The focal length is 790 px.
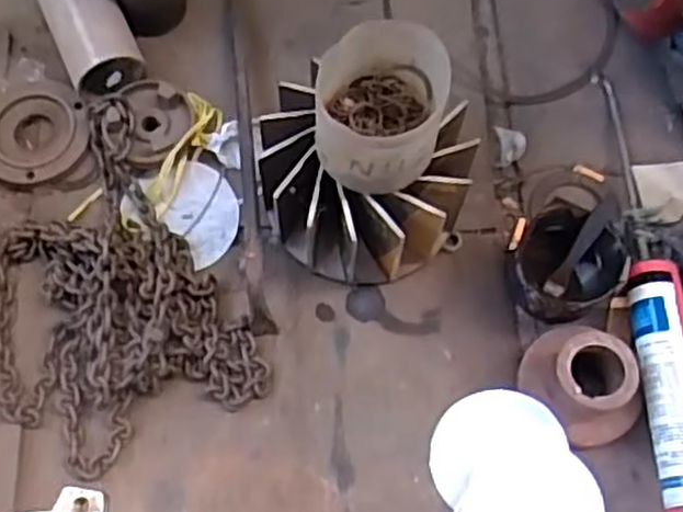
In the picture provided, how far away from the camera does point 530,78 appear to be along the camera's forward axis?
3.202ft

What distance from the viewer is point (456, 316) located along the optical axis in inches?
33.83

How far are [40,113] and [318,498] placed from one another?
21.00 inches

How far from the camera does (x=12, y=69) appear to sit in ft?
3.04

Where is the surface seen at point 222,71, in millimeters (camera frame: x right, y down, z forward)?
(-143, -219, 934)

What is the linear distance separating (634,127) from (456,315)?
0.33m

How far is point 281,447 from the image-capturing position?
796 mm

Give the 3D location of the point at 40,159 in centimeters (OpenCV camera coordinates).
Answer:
(-34.4, -11.0, 87.8)

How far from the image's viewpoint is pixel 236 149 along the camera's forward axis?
0.89m

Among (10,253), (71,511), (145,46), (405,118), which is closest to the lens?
(71,511)

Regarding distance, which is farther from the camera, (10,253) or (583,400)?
(10,253)

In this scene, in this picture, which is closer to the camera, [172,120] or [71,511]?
[71,511]

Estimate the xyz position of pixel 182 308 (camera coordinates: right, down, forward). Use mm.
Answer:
(-166, 55, 814)

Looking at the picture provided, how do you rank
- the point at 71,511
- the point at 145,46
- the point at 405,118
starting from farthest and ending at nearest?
the point at 145,46
the point at 405,118
the point at 71,511

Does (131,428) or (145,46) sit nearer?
(131,428)

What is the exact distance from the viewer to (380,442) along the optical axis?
80.4 centimetres

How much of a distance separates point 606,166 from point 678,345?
244 mm

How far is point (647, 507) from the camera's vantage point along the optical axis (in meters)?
0.81

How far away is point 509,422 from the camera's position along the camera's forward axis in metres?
0.81

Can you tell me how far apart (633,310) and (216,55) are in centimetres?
55.0

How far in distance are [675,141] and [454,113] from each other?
1.045 ft

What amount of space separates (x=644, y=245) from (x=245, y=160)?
1.452ft

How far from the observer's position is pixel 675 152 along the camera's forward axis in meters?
0.96
